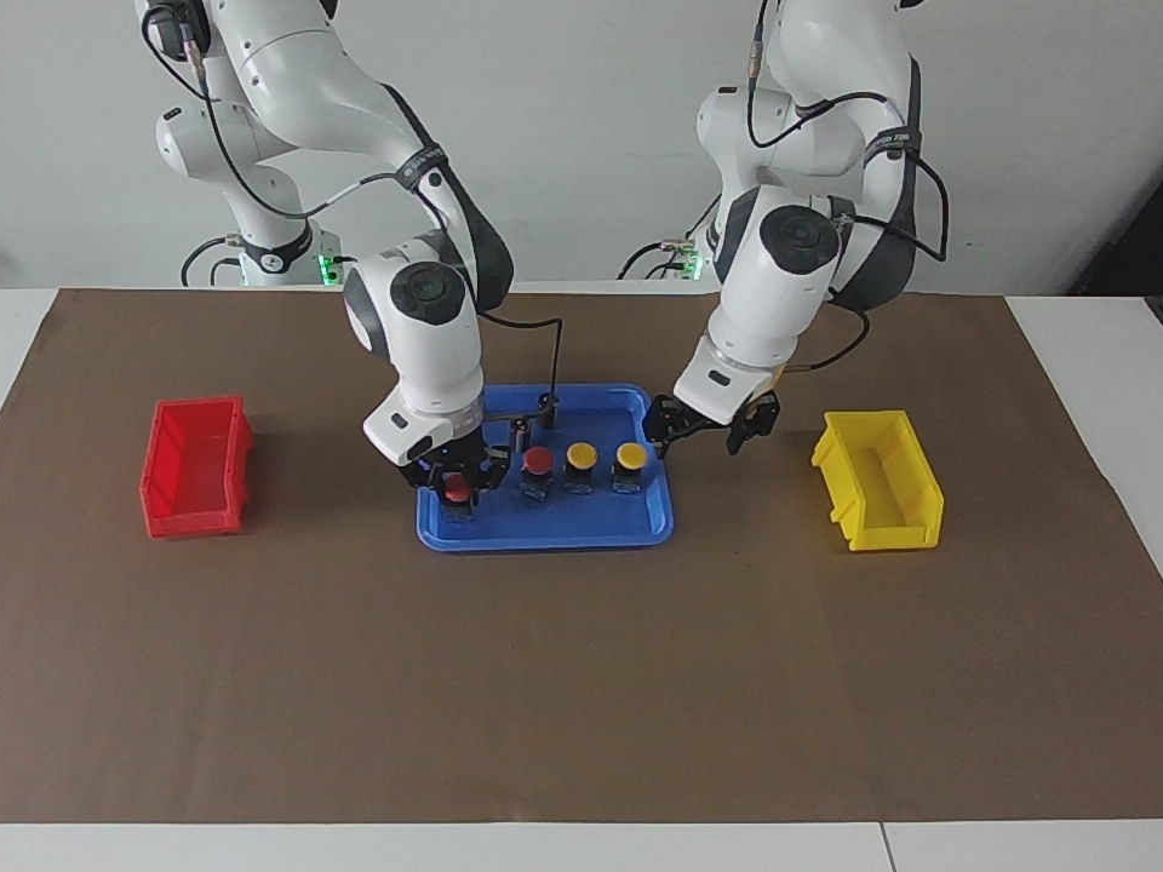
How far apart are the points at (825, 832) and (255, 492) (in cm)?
79.0
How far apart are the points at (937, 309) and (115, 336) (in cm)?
133.9
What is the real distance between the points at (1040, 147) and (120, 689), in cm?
218.0
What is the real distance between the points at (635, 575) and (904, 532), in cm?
34.9
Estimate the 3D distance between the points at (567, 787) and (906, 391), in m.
0.778
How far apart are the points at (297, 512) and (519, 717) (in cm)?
39.5
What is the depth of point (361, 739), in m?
0.827
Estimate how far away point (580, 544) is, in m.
0.963
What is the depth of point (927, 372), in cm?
115.7
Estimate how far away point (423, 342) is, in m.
0.665
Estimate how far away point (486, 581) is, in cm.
94.0
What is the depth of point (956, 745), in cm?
83.6
